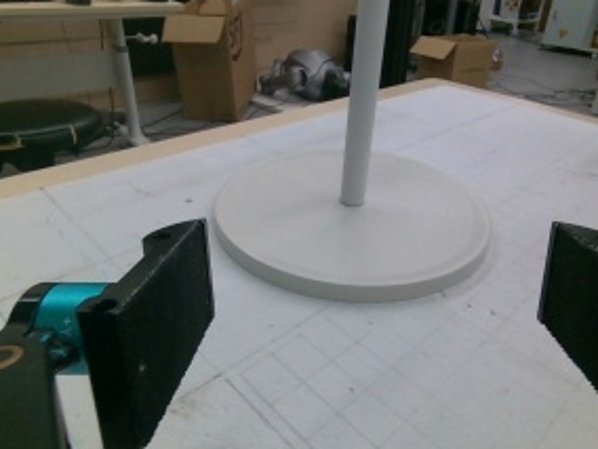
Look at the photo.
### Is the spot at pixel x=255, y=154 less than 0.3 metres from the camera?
no

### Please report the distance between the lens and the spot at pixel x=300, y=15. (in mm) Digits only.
3093

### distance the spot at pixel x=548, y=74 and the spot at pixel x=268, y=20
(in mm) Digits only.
2551

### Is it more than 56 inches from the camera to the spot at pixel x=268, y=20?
yes

